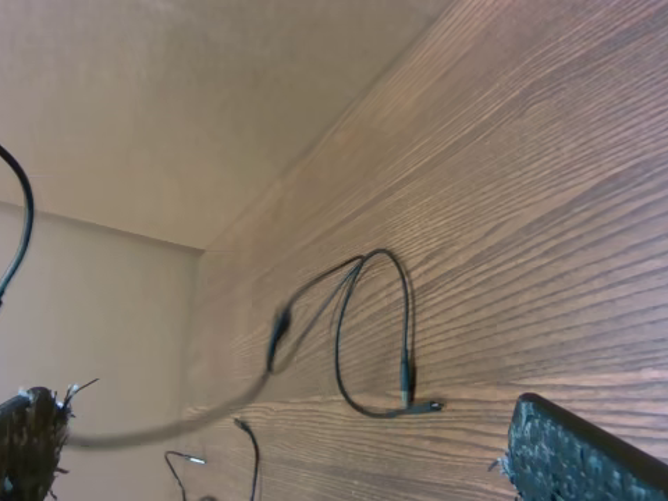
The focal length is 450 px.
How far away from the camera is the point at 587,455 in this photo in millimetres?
74

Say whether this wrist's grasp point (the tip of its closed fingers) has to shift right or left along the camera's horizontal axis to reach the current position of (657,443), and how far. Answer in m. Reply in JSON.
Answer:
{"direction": "right", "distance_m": 0.180}

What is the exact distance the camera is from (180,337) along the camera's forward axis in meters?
1.099

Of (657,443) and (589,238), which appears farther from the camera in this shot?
(589,238)

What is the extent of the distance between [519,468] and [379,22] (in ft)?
1.646

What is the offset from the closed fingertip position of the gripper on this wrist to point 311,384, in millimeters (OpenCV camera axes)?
(-21, 133, 470)

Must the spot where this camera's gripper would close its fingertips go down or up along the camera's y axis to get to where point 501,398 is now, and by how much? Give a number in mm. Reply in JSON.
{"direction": "down", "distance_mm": 73}

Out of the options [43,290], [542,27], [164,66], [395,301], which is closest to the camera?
[542,27]

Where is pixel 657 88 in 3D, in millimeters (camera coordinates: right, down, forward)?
(196, -99, 291)

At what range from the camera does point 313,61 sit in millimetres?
551

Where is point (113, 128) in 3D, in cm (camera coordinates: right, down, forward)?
(-34.3, -19.0, 67.3)

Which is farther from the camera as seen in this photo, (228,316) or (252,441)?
(228,316)

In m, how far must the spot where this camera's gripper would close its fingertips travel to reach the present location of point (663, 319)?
0.255

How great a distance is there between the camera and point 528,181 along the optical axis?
35.6 centimetres

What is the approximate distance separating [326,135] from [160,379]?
0.731 meters

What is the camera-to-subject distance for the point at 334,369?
52.9cm

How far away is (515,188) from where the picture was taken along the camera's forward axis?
1.196 ft

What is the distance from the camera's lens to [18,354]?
903 mm

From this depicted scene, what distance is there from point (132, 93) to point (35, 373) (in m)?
0.674

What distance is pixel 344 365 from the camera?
0.513m

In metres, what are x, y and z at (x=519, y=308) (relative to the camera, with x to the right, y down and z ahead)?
(0.134, 0.042, 0.342)

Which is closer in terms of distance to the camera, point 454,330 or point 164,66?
point 454,330

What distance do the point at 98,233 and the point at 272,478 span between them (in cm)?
76.4

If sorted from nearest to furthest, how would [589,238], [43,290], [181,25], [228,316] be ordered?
1. [589,238]
2. [181,25]
3. [228,316]
4. [43,290]

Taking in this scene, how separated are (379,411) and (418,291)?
0.124m

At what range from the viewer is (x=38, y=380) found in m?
0.908

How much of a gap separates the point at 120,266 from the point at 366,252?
78.9 cm
